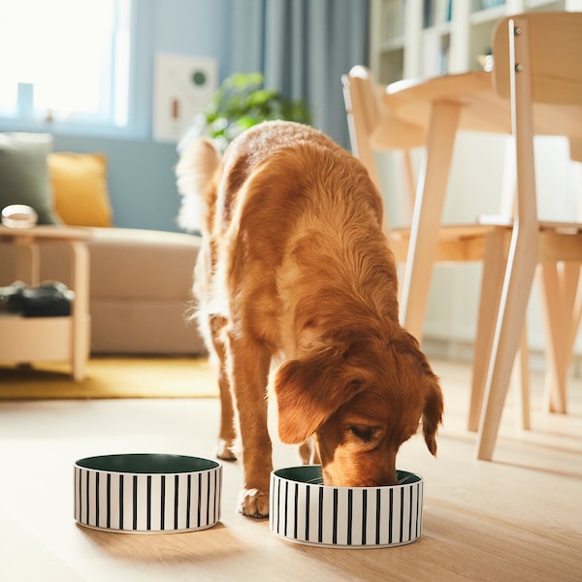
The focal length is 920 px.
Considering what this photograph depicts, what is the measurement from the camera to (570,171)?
451 cm

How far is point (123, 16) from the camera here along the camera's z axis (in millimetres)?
6129

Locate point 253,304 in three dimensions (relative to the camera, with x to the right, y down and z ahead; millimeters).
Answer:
(-70, 25, 1736)

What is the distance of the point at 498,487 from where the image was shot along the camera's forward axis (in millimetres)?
1945

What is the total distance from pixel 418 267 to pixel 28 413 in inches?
49.2

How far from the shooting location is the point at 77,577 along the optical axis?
1.24m

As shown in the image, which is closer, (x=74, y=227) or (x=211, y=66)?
(x=74, y=227)

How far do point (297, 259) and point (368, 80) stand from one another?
54.9 inches

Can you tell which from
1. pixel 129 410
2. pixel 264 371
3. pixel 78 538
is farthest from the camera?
pixel 129 410

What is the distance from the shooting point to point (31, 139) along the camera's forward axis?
5090mm

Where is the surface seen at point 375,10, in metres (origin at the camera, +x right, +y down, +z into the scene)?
(0.58, -1.93, 6.32)

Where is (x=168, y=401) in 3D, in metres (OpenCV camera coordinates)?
(-0.43, 0.39, 3.24)

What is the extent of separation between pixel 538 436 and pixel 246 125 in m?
3.29

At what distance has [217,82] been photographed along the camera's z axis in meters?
6.32

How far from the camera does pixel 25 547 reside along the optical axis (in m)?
1.39

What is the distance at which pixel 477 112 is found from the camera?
2.66 metres

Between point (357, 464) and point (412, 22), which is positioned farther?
point (412, 22)

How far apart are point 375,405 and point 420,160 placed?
432 cm

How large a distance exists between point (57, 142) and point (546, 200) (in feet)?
9.87

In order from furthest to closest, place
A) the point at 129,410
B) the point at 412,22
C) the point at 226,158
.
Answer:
the point at 412,22, the point at 129,410, the point at 226,158

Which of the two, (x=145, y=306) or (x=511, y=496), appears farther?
(x=145, y=306)

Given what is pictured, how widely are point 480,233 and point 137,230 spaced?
11.5 feet

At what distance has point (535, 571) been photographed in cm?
134
